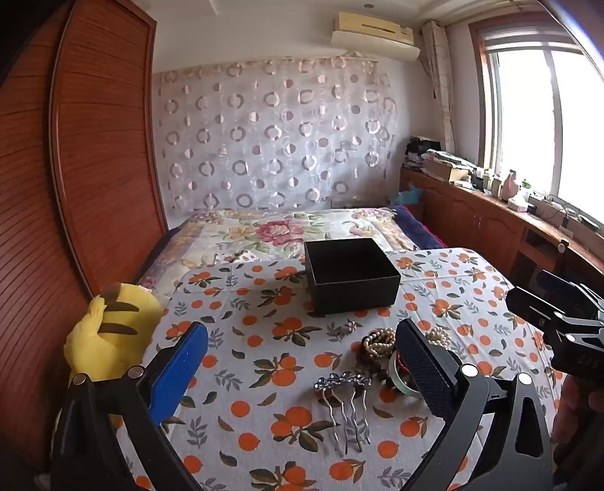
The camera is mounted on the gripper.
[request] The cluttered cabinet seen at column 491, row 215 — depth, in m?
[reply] Around 1.117 meters
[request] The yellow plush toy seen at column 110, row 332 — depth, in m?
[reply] Around 0.364 meters
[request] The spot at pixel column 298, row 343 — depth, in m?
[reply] Around 0.288 meters
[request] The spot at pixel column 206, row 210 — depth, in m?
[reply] Around 2.137 meters
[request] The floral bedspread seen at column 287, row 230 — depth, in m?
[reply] Around 1.262 meters
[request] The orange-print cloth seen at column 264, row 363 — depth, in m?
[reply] Around 0.260 meters
